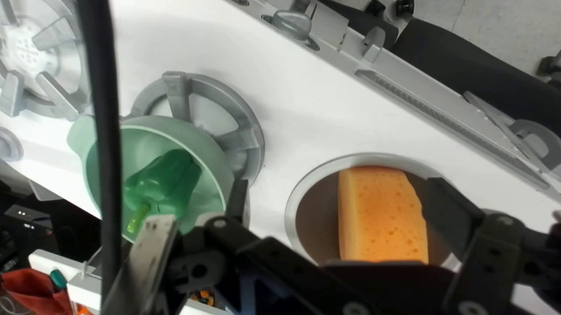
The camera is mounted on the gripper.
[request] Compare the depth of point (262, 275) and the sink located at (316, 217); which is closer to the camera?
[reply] point (262, 275)
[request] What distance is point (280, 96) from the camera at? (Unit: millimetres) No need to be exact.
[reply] 265
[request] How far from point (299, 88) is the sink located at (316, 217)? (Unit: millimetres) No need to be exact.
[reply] 125
